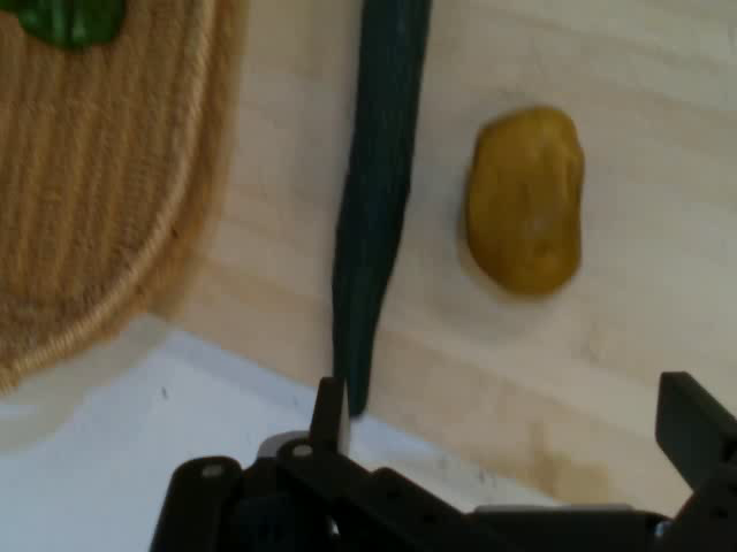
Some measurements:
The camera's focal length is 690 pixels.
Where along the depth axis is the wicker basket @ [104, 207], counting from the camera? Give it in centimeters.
42.8 cm.
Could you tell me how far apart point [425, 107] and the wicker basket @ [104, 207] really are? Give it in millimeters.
204 mm.
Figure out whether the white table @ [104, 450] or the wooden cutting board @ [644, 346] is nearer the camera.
The wooden cutting board.
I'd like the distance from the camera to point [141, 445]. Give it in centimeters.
40.7 cm.
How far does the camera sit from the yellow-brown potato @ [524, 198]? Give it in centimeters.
33.8 cm.
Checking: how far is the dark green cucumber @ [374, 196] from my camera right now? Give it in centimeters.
37.8 cm.
